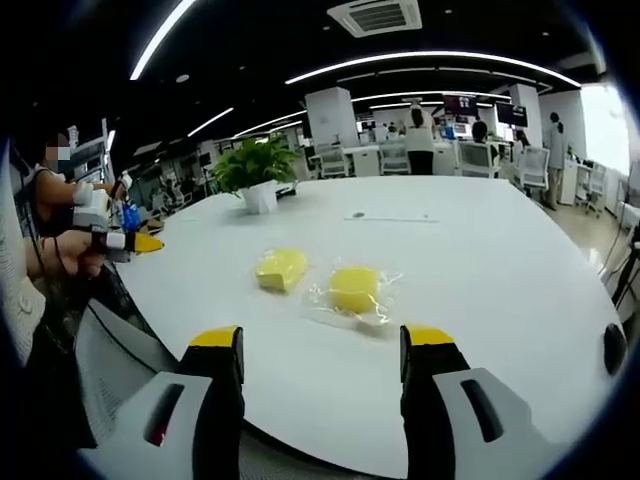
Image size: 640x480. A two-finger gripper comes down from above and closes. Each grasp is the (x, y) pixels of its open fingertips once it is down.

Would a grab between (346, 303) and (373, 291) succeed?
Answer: No

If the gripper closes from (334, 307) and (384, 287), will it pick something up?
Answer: Yes

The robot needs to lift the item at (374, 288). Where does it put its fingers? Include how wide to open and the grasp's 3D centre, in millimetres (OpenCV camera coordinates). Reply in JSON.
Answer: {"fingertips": [[328, 298], [383, 295]], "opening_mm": 89, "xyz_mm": [54, 98, 326]}

